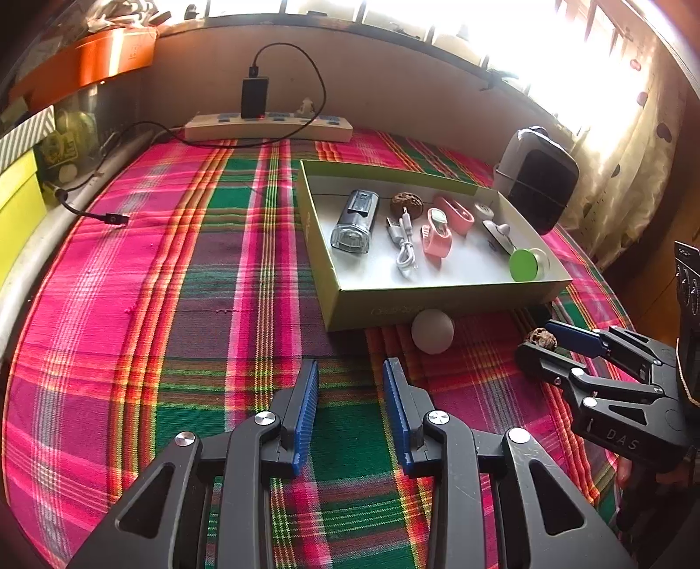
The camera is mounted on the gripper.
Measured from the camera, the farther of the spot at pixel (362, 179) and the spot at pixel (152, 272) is the spot at pixel (362, 179).
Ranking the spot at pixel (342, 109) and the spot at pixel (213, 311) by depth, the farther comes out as the spot at pixel (342, 109).
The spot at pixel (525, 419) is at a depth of 5.3 inches.
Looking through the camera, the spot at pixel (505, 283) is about 6.2 inches away.
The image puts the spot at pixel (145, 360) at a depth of 4.4 inches.
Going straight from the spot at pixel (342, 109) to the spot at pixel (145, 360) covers 19.8 inches.
